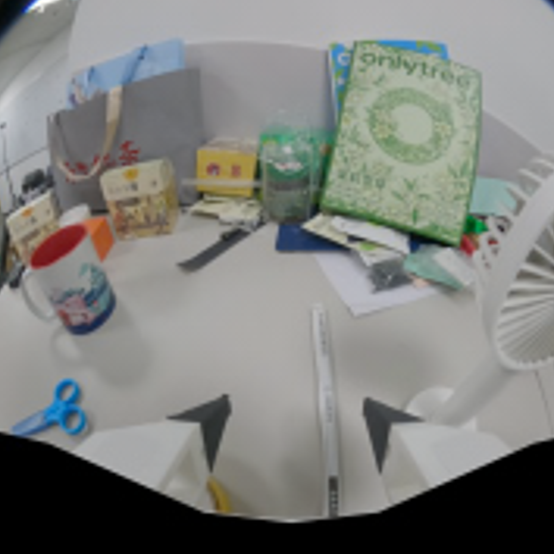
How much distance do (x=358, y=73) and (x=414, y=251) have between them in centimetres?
27.3

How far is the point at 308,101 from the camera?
15.83 inches

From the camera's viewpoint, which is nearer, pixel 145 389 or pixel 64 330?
pixel 145 389

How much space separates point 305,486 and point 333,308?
173 millimetres

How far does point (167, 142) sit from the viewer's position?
357 mm

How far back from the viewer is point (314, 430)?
175 millimetres

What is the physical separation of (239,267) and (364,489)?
26.4 centimetres

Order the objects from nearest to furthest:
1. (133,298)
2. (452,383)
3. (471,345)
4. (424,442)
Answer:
(424,442) → (452,383) → (471,345) → (133,298)

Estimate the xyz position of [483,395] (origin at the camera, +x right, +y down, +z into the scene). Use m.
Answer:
(0.111, 0.066, 0.106)

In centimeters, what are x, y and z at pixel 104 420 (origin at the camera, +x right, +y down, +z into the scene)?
(-14.5, 11.8, 16.8)

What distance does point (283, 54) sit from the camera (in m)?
0.348

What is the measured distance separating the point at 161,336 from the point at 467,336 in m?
0.310

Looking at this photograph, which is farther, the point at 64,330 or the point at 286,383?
the point at 64,330

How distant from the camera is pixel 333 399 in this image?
0.624ft

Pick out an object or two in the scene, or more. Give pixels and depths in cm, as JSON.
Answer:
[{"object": "worktop", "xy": [223, 323], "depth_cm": 25.5}]

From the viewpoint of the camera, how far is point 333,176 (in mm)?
352

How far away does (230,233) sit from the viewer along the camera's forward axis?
0.368m

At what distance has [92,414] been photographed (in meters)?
0.170
